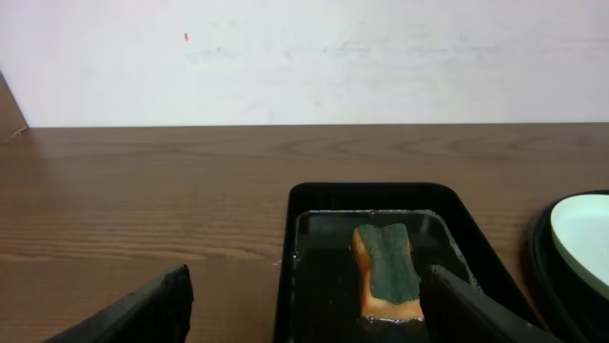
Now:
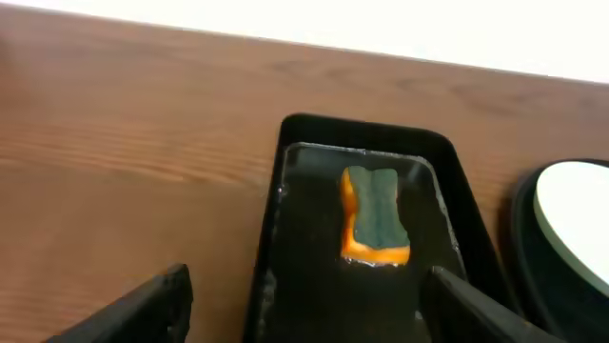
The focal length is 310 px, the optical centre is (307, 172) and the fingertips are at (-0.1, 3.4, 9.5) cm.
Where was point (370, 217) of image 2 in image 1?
[385, 272]
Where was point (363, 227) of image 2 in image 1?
[379, 282]
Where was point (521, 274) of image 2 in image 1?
[557, 313]
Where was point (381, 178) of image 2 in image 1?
[391, 233]
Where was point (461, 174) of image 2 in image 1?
[469, 219]
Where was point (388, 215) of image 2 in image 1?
[403, 268]
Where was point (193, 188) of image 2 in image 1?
[211, 264]
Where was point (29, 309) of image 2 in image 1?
out of view
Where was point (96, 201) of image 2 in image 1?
[120, 287]
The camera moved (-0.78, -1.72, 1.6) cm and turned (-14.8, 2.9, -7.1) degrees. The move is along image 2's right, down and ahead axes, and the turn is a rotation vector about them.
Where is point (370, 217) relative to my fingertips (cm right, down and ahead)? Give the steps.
Match in image 1: (385, 272)
Lens distortion: small
Corrected for the turn = (385, 272) rotated by (14.8, -2.9, 7.1) degrees = (358, 196)
Disparity in y = 196 - 217 = -21 px
Pixels from centre = 196 - 172 = 24 px
Depth = (focal length * move down - pixels from centre * move ahead) / disparity = (310 * (-1.72) - 24 * 1.6) / (-21) = (-533.2 - 38.4) / (-21) = -571.6 / (-21) = 27.2 cm
Right of the camera = (x - centre x) * depth / focal length = (370 - 307) * 27.2 / 310 = 5.5 cm
Down from the camera = (y - centre y) * depth / focal length = (217 - 172) * 27.2 / 310 = 3.9 cm
From the fingertips = (right, down, depth) - fingertips = (5.5, 3.9, 27.2) - (-0.1, 3.4, 9.5) = (5.6, 0.5, 17.7) cm
If I closed now, would that point be between the fingertips? no
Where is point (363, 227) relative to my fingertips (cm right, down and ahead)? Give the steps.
Match in image 1: (379, 282)
Lens distortion: small
Corrected for the turn = (379, 282) rotated by (14.8, -2.9, 7.1) degrees = (351, 204)
Disparity in y = 204 - 227 = -23 px
Pixels from centre = 204 - 172 = 32 px
Depth = (focal length * move down - pixels from centre * move ahead) / disparity = (310 * (-1.72) - 32 * 1.6) / (-23) = (-533.2 - 51.2) / (-23) = -584.4 / (-23) = 25.4 cm
Right of the camera = (x - centre x) * depth / focal length = (363 - 307) * 25.4 / 310 = 4.6 cm
Down from the camera = (y - centre y) * depth / focal length = (227 - 172) * 25.4 / 310 = 4.5 cm
From the fingertips = (right, down, depth) - fingertips = (4.6, 4.5, 25.4) - (-0.1, 3.4, 9.5) = (4.7, 1.1, 15.9) cm
If I closed now, would that point be between the fingertips? no
